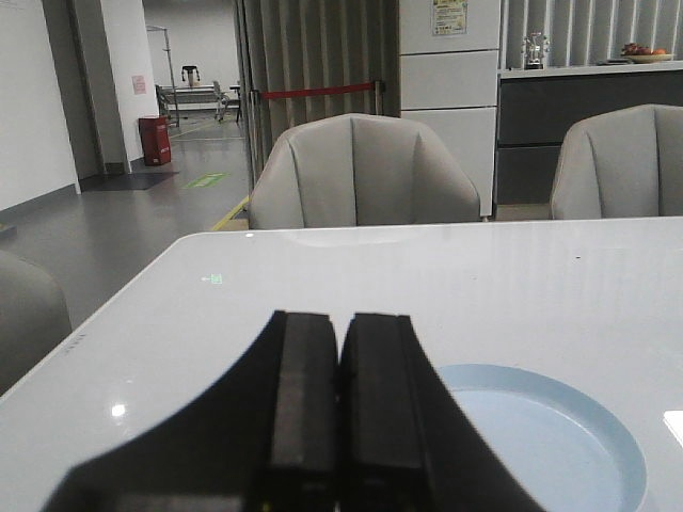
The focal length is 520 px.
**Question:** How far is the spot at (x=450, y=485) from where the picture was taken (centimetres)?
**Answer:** 6.8

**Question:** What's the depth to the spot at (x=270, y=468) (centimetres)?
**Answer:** 7.1

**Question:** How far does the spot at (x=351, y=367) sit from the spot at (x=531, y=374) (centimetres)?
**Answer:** 38.5

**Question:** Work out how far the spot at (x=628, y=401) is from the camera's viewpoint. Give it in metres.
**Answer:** 0.425

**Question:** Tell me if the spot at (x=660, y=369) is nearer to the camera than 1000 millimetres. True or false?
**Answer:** true

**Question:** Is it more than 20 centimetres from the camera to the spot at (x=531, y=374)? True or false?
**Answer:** true

